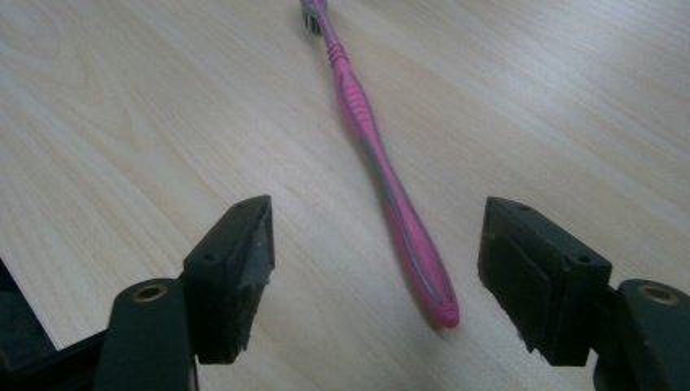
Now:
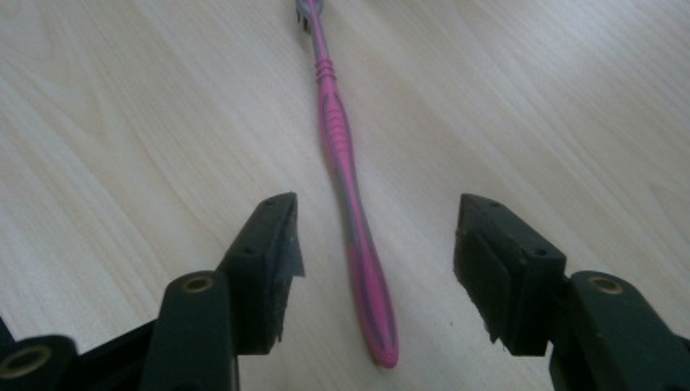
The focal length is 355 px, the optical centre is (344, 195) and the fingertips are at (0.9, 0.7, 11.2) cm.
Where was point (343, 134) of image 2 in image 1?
[364, 106]
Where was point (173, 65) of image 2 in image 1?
[195, 76]
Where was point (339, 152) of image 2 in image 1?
[361, 121]
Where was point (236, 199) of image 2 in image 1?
[264, 182]
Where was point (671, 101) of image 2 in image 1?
out of view
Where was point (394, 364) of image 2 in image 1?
[456, 321]
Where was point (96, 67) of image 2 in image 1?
[126, 87]
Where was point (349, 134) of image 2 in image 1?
[369, 107]
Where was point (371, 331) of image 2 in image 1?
[424, 288]
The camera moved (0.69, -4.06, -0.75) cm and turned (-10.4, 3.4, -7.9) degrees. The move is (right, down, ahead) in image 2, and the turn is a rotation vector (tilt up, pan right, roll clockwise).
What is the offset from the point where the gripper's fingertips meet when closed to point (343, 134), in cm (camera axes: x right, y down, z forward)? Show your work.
Same point in image 1: (364, 106)
Lens distortion: small
With the camera's turn undone = (364, 106) rotated by (10.4, -3.4, 7.9) degrees = (361, 36)
Parallax in y = 36 - 134 = -98 px
Pixels from centre = 36 - 195 = -159 px
Depth = (focal length * move down - pixels from centre * move ahead) / parallax = (355 * (-4.06) - (-159) * (-0.75)) / (-98) = (-1441.3 - 119.25) / (-98) = -1560.55 / (-98) = 15.9 cm
Right of the camera = (x - centre x) * depth / focal length = (343 - 344) * 15.9 / 355 = 0.0 cm
Down from the camera = (y - centre y) * depth / focal length = (134 - 195) * 15.9 / 355 = -2.7 cm
Offset = (right, down, depth) - fingertips = (0.0, -2.7, 15.9) - (0.9, 0.7, 11.2) = (-0.9, -3.4, 4.7) cm
If I closed now, would that point be between the fingertips? no
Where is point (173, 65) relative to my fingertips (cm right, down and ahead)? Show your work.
Same point in image 1: (195, 76)
Lens distortion: small
With the camera's turn undone = (195, 76) rotated by (10.4, -3.4, 7.9) degrees = (180, -30)
Parallax in y = -30 - 65 = -95 px
Pixels from centre = -30 - 195 = -225 px
Depth = (focal length * move down - pixels from centre * move ahead) / parallax = (355 * (-4.06) - (-225) * (-0.75)) / (-95) = (-1441.3 - 168.75) / (-95) = -1610.05 / (-95) = 16.9 cm
Right of the camera = (x - centre x) * depth / focal length = (173 - 344) * 16.9 / 355 = -8.1 cm
Down from the camera = (y - centre y) * depth / focal length = (65 - 195) * 16.9 / 355 = -6.2 cm
Offset = (right, down, depth) - fingertips = (-8.1, -6.2, 16.9) - (0.9, 0.7, 11.2) = (-9.0, -6.9, 5.7) cm
If I closed now, would that point be between the fingertips? no
